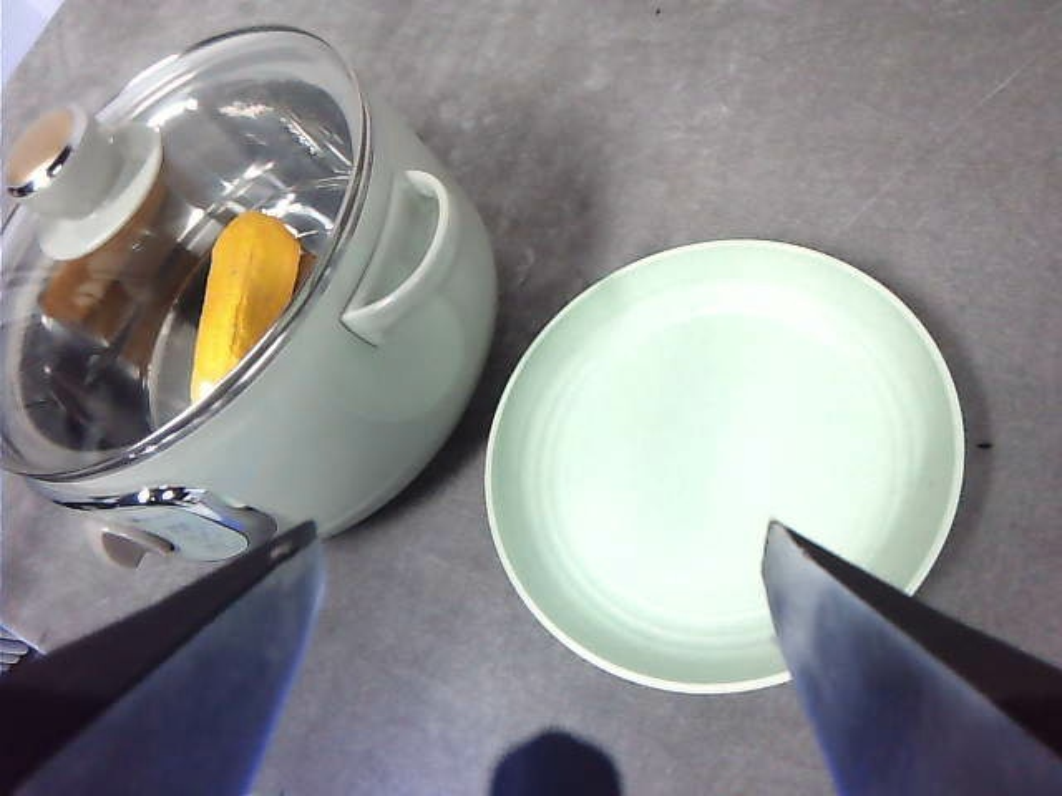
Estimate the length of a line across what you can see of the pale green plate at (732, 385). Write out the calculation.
Real size ~ 19.9 cm
Opposite edges: (523, 599), (918, 322)
Size in pixels = sqrt((918 - 523)**2 + (599 - 322)**2) = 482 px
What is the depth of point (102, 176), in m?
0.38
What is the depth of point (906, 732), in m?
0.05
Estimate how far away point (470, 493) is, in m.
0.39
